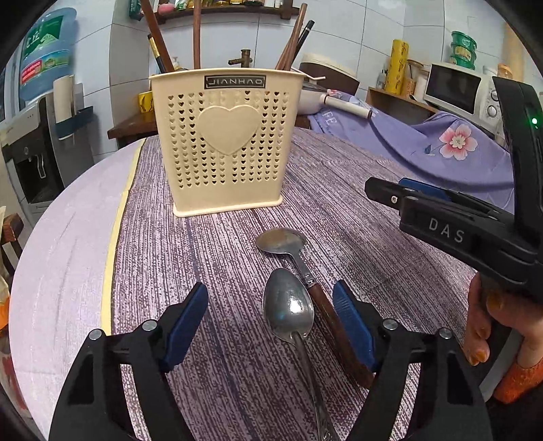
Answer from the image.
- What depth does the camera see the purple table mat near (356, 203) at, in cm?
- Close to 27.3 cm.
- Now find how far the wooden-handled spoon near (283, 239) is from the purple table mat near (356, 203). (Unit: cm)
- About 13.9 cm apart.
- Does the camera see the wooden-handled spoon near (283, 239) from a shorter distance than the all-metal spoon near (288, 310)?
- Nope.
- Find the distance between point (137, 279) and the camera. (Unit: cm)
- Roughly 15.4 cm from the viewpoint.
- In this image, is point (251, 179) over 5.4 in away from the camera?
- Yep.
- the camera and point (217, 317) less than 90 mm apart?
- Nope.
